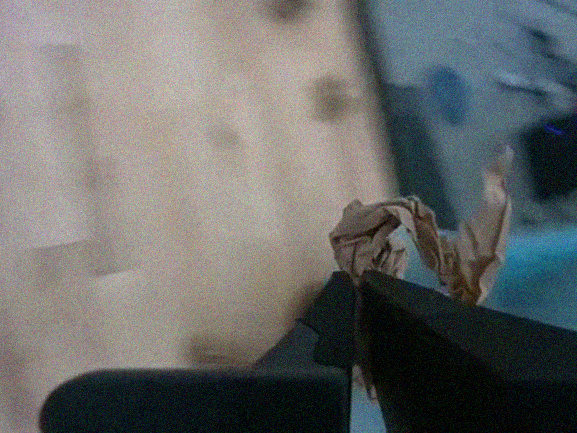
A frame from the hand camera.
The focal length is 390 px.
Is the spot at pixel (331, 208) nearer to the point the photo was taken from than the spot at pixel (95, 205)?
No.

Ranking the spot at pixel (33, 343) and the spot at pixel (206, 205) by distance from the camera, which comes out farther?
The spot at pixel (206, 205).

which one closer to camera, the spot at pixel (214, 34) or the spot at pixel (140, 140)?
The spot at pixel (140, 140).

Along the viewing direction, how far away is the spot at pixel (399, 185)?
Roughly 52.1 centimetres.

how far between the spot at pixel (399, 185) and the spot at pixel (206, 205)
Roughly 27.0 centimetres.

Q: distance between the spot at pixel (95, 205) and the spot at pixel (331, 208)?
Roughly 24.8 centimetres.

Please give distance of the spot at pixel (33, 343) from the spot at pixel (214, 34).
Roughly 33.0 centimetres.

